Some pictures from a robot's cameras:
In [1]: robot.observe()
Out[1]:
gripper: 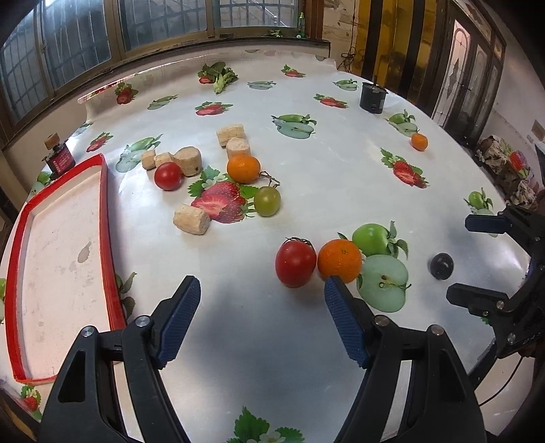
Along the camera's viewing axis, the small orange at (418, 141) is 287 mm out.
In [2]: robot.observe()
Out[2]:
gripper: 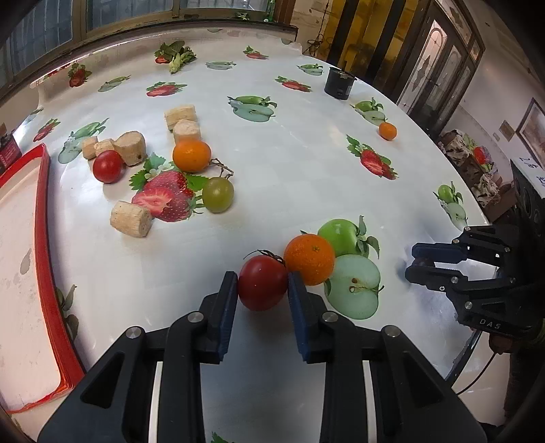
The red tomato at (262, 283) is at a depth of 114 mm.
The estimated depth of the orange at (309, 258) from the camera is 129 mm.
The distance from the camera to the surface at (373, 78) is 1058 mm.
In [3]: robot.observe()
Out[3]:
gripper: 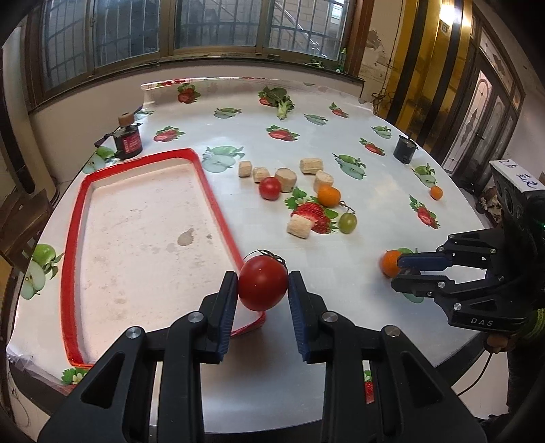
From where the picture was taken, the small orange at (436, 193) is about 375 mm away.
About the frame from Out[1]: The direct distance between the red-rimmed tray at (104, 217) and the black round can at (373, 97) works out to 531 mm.
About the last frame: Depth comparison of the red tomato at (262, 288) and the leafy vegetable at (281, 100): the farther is the leafy vegetable.
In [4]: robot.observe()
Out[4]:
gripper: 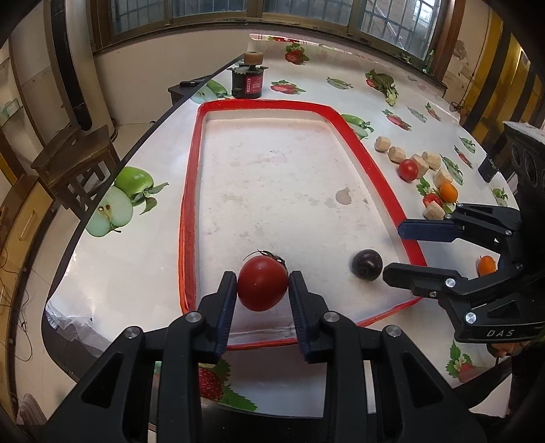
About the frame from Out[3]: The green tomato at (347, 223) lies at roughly 269 mm from the camera.
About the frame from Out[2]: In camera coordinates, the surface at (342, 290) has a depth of 151 mm.
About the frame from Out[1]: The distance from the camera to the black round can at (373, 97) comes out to 356 mm.
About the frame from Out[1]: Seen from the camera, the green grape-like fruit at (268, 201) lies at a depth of 192 mm.
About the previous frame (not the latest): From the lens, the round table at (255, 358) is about 165 mm away.
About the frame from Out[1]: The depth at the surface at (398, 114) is 368 mm.
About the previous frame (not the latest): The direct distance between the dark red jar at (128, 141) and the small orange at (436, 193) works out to 694 mm.
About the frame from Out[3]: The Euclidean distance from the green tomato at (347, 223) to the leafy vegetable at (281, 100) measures 491 mm.
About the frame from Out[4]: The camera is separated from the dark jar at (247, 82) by 309 mm.
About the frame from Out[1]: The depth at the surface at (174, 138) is 304 mm.
